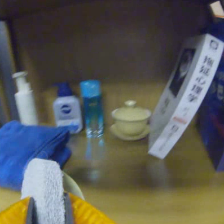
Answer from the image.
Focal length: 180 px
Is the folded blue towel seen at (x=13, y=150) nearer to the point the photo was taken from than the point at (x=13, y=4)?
yep
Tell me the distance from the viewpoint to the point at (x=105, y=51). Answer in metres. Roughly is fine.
Estimated at 0.42 m.
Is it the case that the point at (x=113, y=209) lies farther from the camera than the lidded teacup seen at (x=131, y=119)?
nope
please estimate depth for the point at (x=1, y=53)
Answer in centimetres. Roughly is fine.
It's roughly 38 cm from the lens.
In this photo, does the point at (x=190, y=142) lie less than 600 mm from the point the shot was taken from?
yep
